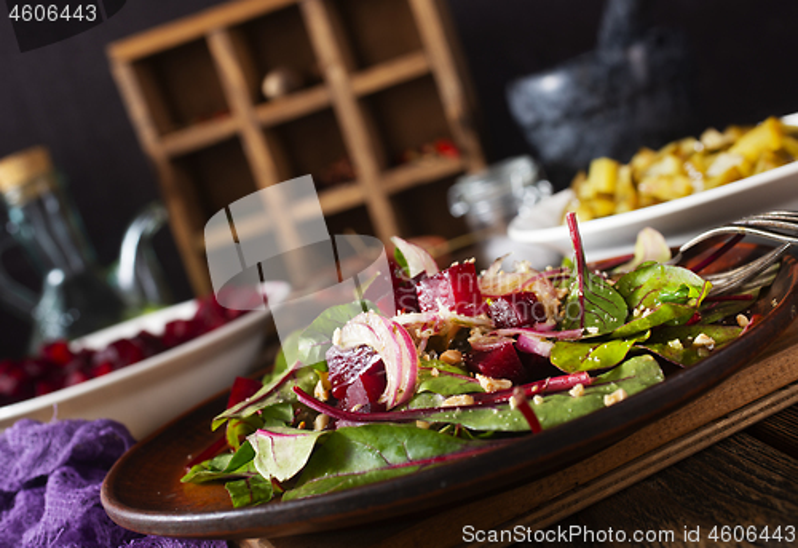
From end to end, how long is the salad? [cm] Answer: About 23.1cm.
